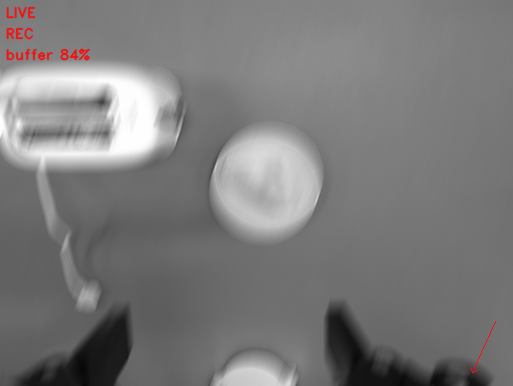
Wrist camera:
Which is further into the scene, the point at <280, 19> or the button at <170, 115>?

The point at <280, 19>.

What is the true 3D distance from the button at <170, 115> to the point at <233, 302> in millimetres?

417 mm.

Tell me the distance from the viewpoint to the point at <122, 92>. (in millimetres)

437 mm.

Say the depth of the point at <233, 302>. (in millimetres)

700 mm.

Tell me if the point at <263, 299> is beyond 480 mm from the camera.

Yes.

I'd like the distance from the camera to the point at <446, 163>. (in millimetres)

627 mm.

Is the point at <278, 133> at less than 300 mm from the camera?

No.

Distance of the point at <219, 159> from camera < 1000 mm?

Yes.

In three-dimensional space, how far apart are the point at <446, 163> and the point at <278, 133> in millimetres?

322 mm.

